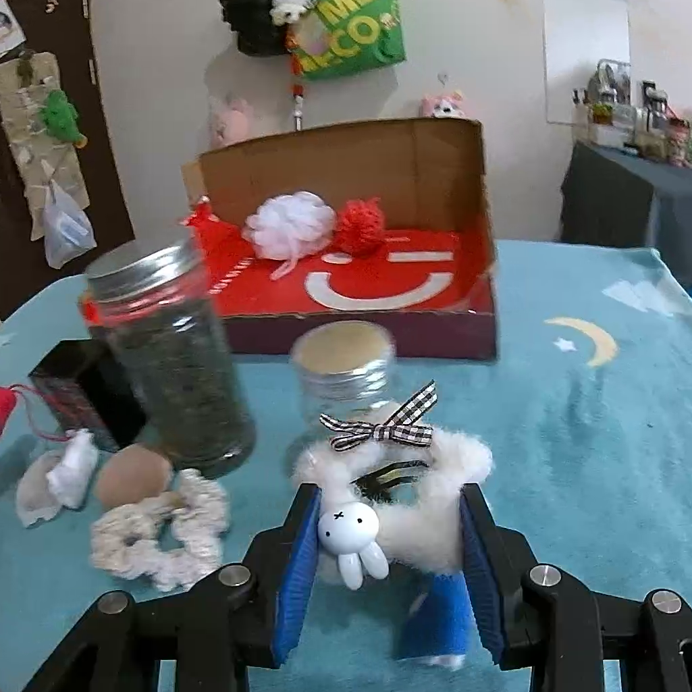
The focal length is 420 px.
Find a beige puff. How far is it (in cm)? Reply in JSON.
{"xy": [133, 482], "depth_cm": 20.6}
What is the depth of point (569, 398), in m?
0.240
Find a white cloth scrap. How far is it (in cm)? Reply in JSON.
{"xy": [73, 475], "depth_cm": 19.2}
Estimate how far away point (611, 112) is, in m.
0.959
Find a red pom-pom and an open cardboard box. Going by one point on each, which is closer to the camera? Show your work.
Red pom-pom: pixel (360, 223), depth ≈ 40.0 cm
Open cardboard box: pixel (362, 290), depth ≈ 36.3 cm
Compare the depths: 36.3 < 40.0
Closer to the camera: open cardboard box
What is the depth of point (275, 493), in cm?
20.7
